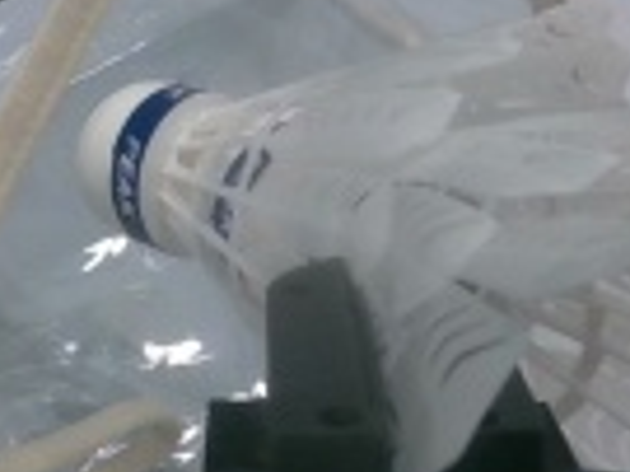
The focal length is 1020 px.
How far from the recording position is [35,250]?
14.88 inches

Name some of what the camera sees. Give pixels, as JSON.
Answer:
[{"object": "shuttlecock", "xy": [408, 175]}]

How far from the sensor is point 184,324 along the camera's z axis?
1.149ft

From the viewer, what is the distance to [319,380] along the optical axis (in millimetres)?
84

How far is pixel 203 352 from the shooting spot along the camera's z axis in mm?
341

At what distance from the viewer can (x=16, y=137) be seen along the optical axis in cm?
18.9

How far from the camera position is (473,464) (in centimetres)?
7.6
